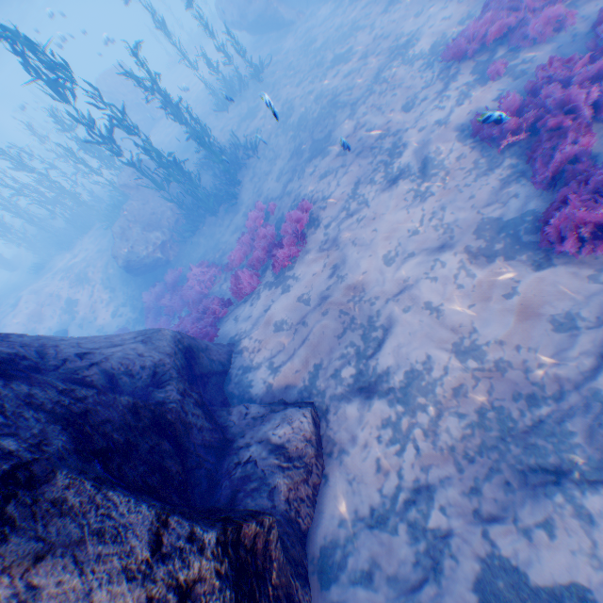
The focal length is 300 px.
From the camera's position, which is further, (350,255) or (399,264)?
(350,255)

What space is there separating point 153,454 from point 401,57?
520 inches

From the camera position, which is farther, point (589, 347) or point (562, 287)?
point (562, 287)

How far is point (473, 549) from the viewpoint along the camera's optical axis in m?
3.58

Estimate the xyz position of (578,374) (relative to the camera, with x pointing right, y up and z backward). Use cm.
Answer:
(375, -99, -409)

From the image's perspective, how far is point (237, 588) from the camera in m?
2.54

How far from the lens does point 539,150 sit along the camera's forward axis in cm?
563

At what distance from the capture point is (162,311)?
49.7 feet

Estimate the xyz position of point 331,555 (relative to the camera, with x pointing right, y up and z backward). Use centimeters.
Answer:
(39, -336, -399)

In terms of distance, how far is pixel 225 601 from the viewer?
242 cm

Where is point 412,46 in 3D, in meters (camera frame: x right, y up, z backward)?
(3.75, 8.62, -10.20)

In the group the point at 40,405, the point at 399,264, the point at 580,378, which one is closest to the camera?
the point at 40,405

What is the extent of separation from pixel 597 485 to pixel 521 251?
138 inches

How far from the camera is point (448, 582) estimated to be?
3451mm

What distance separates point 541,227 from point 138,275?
1745 centimetres

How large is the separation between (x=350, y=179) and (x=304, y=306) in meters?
4.15

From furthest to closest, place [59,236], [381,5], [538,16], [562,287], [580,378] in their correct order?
[59,236]
[381,5]
[538,16]
[562,287]
[580,378]

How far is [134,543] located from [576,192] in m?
7.21

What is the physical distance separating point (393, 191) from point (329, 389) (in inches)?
199

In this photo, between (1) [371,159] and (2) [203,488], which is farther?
(1) [371,159]

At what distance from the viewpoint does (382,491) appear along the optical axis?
14.3 feet

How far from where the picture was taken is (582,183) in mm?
4816

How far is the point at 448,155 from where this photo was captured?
7.11 meters
